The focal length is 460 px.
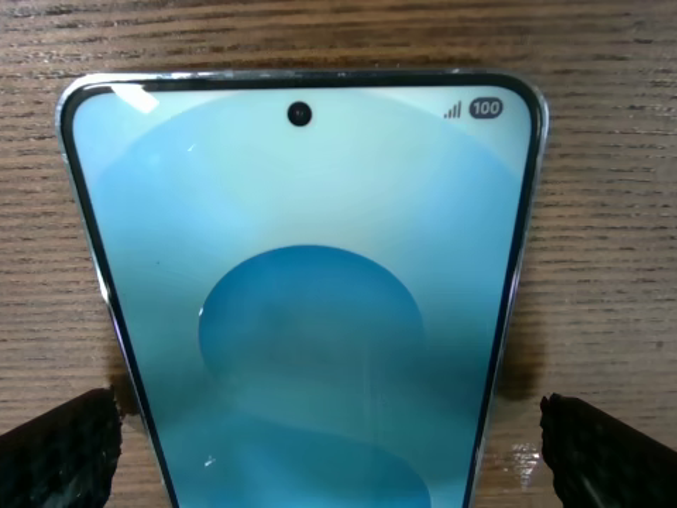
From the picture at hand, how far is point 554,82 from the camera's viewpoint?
74 millimetres

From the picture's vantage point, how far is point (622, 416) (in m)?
0.11

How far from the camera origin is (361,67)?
0.238ft

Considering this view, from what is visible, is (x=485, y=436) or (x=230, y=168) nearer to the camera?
(x=230, y=168)

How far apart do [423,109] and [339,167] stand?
16mm

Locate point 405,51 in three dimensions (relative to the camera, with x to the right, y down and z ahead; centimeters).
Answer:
(1.1, -3.2, 7.2)

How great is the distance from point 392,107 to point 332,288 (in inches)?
1.30

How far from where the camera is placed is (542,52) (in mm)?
72

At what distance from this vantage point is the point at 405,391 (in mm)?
96

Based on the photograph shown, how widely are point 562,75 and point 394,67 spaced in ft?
0.09

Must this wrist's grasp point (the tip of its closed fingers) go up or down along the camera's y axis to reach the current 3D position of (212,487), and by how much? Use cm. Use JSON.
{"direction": "down", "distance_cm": 2.2}

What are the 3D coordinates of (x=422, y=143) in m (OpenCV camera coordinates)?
(0.014, -0.018, 0.074)

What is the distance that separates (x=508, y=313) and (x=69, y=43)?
3.55 inches

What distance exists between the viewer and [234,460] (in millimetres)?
104

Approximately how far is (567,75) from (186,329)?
81mm

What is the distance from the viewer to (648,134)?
79 mm

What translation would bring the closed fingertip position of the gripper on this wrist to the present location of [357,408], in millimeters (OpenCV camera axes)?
(4, -1, 2)

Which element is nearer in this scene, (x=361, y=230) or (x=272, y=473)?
(x=361, y=230)

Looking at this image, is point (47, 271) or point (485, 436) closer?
point (47, 271)

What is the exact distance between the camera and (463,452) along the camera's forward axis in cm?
10.6

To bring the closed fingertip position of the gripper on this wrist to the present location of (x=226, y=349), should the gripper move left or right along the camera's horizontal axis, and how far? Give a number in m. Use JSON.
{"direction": "left", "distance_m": 0.022}

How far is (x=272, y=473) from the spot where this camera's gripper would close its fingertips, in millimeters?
25

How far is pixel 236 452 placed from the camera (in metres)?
0.10

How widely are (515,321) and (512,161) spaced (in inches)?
1.42

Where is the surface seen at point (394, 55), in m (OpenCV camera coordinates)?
(0.009, -0.031, 0.072)
